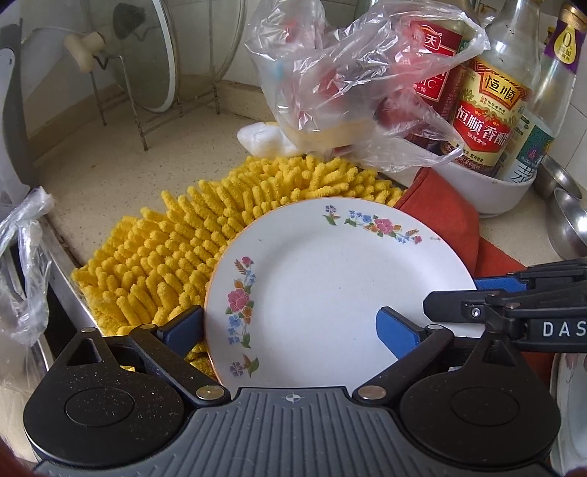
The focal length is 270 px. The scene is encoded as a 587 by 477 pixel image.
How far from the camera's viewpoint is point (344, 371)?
0.132 metres

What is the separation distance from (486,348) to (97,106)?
1.768 feet

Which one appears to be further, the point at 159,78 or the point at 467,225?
the point at 159,78

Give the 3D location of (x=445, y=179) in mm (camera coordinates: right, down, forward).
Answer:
(133, -60, 207)

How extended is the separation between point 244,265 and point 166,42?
211 mm

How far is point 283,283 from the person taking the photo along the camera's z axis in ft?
0.522

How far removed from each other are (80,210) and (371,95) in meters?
0.278

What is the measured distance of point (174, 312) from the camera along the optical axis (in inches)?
5.84

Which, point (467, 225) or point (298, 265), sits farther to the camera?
point (467, 225)

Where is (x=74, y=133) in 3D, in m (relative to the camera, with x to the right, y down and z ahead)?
(-0.362, -0.190, 0.317)

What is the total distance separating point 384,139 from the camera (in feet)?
0.641

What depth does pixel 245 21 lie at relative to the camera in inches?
8.38

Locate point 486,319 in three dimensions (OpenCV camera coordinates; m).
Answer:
(0.092, 0.034, 0.103)

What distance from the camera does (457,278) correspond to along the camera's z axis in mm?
156

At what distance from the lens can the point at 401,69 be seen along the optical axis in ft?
0.368

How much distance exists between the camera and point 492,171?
21.1cm

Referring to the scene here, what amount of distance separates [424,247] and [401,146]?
0.267 feet

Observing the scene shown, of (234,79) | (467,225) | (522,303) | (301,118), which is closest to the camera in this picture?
(522,303)

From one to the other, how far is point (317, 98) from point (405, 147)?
8.5 cm

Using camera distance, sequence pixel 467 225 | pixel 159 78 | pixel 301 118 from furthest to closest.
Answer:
1. pixel 159 78
2. pixel 467 225
3. pixel 301 118

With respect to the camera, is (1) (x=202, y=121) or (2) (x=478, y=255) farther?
(1) (x=202, y=121)

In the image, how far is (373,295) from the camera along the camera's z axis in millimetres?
159

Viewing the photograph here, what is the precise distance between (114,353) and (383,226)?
0.171 m
